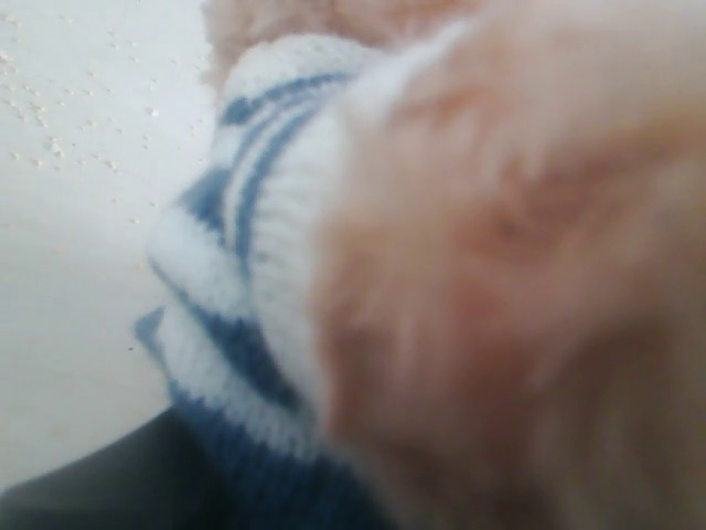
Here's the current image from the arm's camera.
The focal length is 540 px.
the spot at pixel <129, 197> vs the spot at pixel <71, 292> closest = the spot at pixel <71, 292>
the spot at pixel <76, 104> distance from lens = 24 centimetres
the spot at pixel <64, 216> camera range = 22 centimetres
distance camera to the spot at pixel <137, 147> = 26 centimetres
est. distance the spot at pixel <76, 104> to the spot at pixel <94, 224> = 5 centimetres
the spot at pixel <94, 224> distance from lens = 23 centimetres
